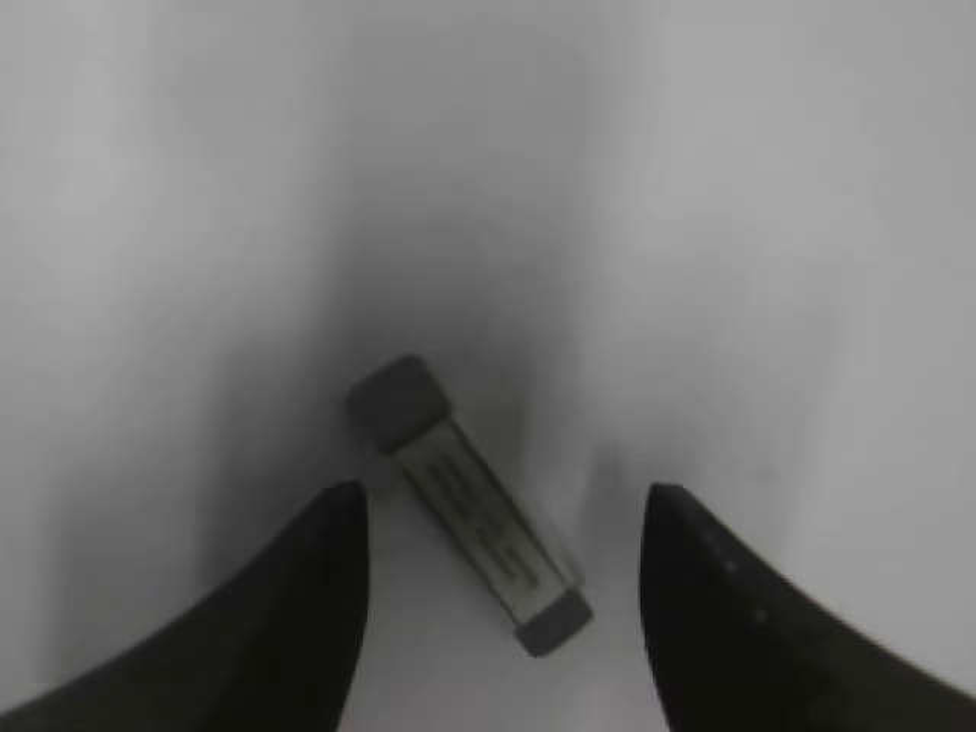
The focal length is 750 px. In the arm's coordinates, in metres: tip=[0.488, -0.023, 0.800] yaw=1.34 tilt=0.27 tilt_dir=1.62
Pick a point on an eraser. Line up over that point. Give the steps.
Eraser: at (465, 519)
Where the gripper would land: (469, 470)
Offset right in the image ≈ -0.001 m
Offset up in the image ≈ -0.009 m
Image right, in the arm's axes = (cos(yaw), sin(yaw)) = (cos(1.34), sin(1.34)) = (0.229, 0.973)
Image up, in the arm's axes = (-sin(yaw), cos(yaw)) = (-0.973, 0.229)
Move = offset right × image right + offset up × image up = -0.001 × (0.229, 0.973) + (-0.009) × (-0.973, 0.229) = (0.009, -0.003) m
New position = tip + move = (0.488, -0.023) + (0.009, -0.003) = (0.497, -0.026) m
Distance to move = √(0.009² + (-0.003)²) = 0.009 m
Already lined up (within 0.02 m)? 0.009 < 0.02, so yes
